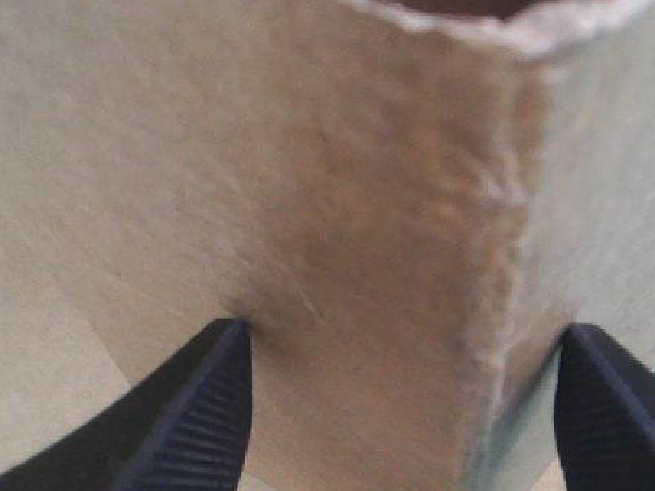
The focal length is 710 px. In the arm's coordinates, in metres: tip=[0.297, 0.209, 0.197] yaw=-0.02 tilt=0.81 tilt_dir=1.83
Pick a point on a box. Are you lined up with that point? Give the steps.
Box: at (296, 231)
Spot straight below the gripper: (404, 372)
Error right in the picture ≈ -0.005 m
Error up in the picture ≈ 0.012 m
Picture right, in the arm's axes = (cos(yaw), sin(yaw)) = (cos(-0.02), sin(-0.02)) = (1.000, -0.020)
Picture up, in the arm's axes = (-sin(yaw), cos(yaw)) = (0.020, 1.000)
Move = error right × picture right + error up × picture up = -0.005 × (1.000, -0.020) + 0.012 × (0.020, 1.000) = (-0.005, 0.012) m
Goal = tip + move = (0.297, 0.209) + (-0.005, 0.012) = (0.292, 0.221) m
Length of the move = √((-0.005)² + 0.012²) = 0.013 m
Lined up (within 0.02 m)? 0.013 < 0.02, so yes
